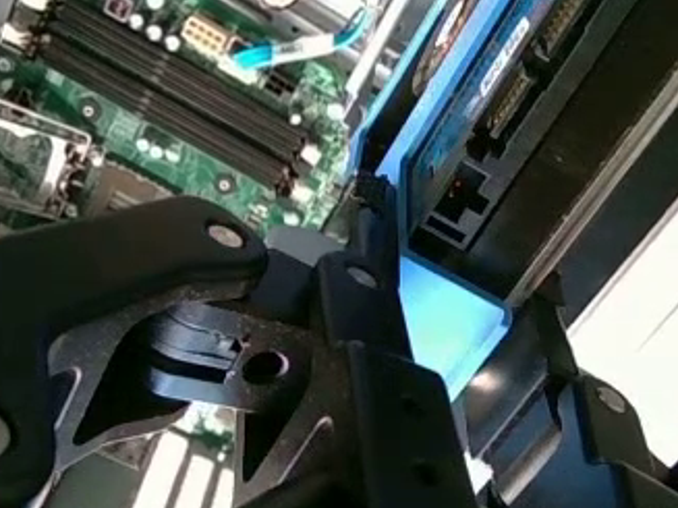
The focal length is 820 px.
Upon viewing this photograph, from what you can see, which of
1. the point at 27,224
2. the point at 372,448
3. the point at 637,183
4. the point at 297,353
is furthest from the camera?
the point at 27,224

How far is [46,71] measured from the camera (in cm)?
41.5

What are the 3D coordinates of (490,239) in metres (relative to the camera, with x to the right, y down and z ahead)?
(0.026, -0.002, 0.140)

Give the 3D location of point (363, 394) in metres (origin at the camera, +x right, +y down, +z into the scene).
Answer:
(0.003, 0.015, 0.087)

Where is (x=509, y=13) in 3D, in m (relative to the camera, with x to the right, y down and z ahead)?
(0.028, -0.040, 0.138)

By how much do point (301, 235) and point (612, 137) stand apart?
0.172 feet

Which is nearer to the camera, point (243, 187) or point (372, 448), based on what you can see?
point (372, 448)

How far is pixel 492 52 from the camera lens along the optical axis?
13.9cm

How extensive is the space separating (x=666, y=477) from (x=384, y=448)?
5.5cm

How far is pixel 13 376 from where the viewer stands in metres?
0.07

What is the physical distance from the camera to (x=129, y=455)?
47.8 cm

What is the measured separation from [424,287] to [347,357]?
5.2cm

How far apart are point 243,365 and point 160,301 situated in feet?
0.06

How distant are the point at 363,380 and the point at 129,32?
344mm

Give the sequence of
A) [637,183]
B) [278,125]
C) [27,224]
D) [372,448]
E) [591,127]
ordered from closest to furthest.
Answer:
[372,448]
[591,127]
[637,183]
[278,125]
[27,224]

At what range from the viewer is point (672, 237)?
17.38 inches

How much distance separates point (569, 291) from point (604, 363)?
238mm

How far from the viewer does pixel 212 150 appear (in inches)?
16.52

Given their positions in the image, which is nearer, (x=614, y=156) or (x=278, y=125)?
(x=614, y=156)

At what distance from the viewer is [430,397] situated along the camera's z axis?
92 mm

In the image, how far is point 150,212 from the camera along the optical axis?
0.11m

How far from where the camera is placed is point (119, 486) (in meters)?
0.45

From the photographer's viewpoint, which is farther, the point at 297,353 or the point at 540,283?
the point at 540,283
